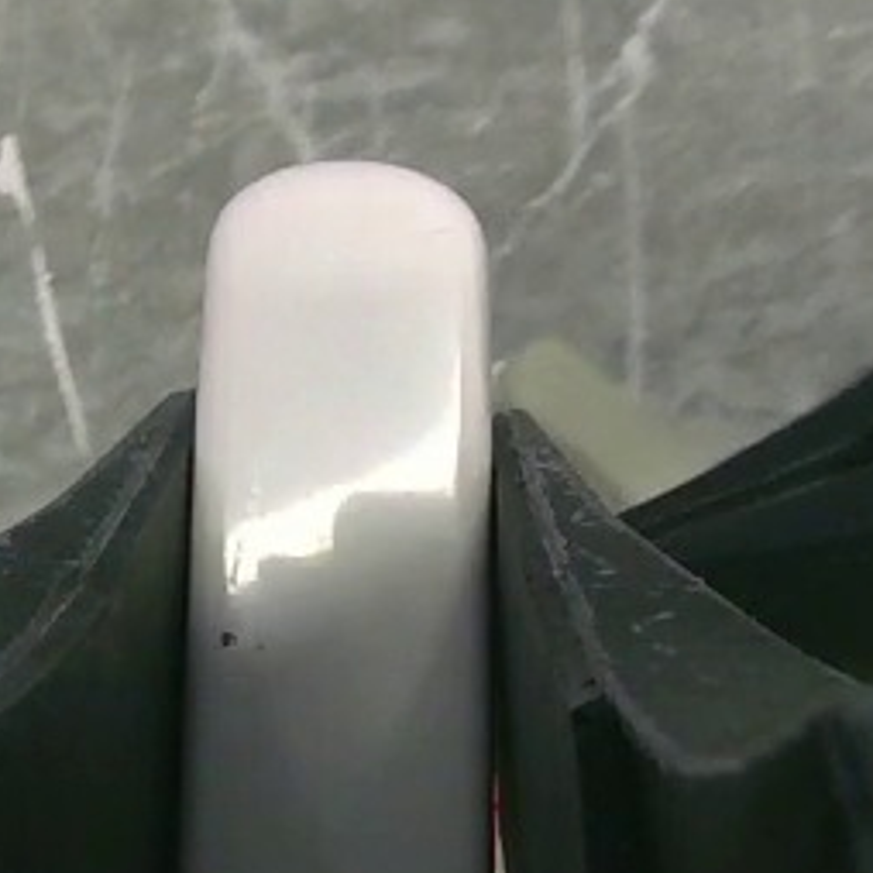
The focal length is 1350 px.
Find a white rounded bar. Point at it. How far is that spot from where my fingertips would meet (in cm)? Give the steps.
Where the fingertips would meet: pixel (358, 433), depth ≈ 14.9 cm
White rounded bar: pixel (335, 830), depth ≈ 11.3 cm
Forward = object depth - fingertip depth = 11.3 - 14.9 = -3.6 cm
Right of the fingertips ≈ -0.1 cm
Down from the fingertips ≈ 2.9 cm
Straight-line distance = √(forward² + right² + down²) = √((-3.6)² + (-0.1)² + 2.9²) = 4.6 cm
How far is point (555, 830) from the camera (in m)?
0.09
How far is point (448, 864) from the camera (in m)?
0.11
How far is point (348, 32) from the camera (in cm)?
45.4
